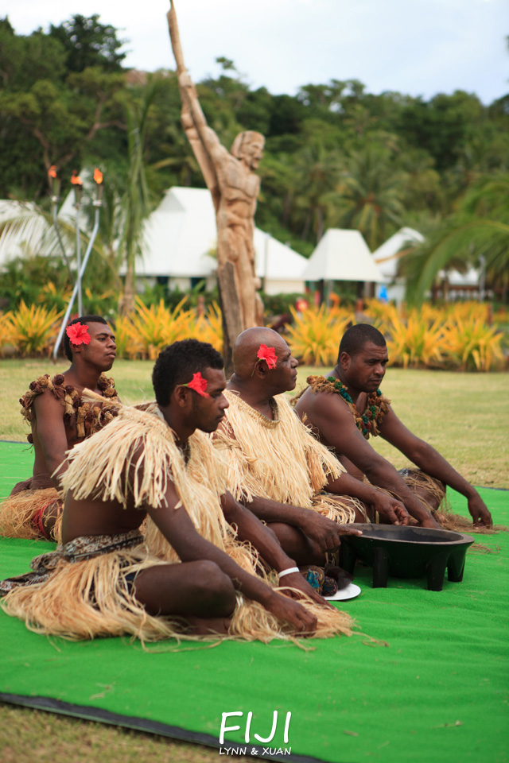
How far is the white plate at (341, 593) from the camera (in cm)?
309.4
